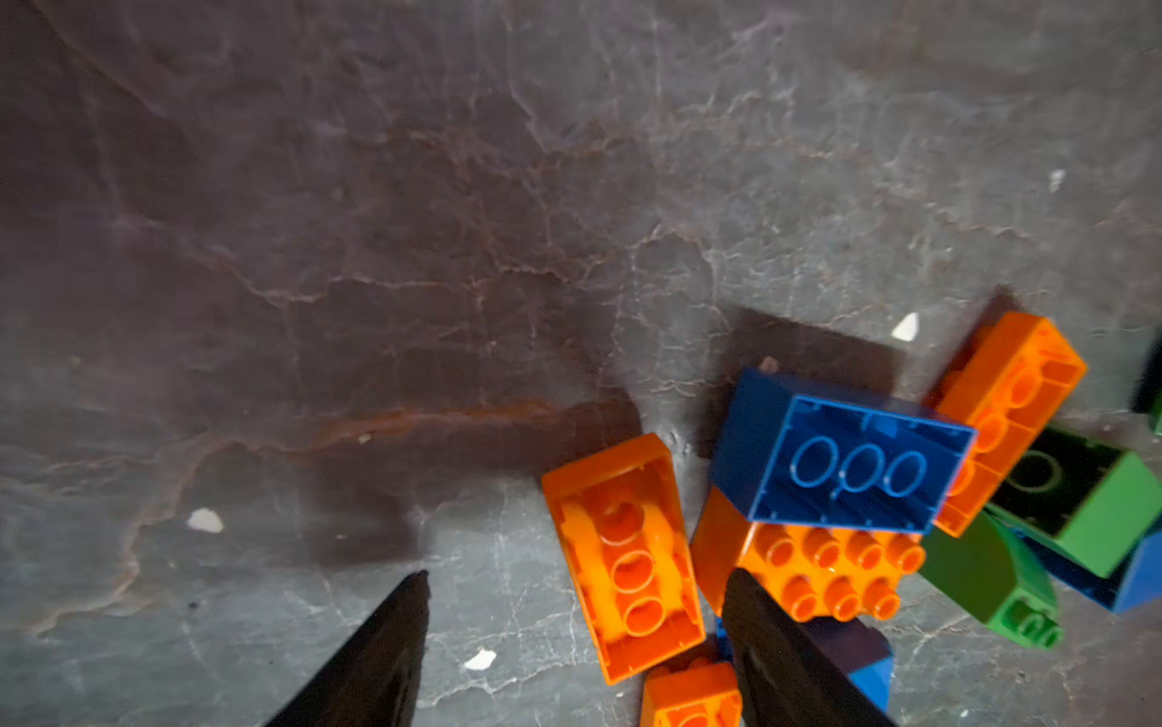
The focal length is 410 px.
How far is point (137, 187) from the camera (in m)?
0.073
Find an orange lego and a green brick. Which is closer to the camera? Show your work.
Orange lego: at (610, 495), depth ≈ 10.1 cm
Green brick: at (982, 566), depth ≈ 13.8 cm
Compare the depths: 10.1 < 13.8
Closer to the camera: orange lego
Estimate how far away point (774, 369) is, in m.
0.118
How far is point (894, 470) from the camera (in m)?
0.116
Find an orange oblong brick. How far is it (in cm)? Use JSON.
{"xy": [833, 571], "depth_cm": 11.8}
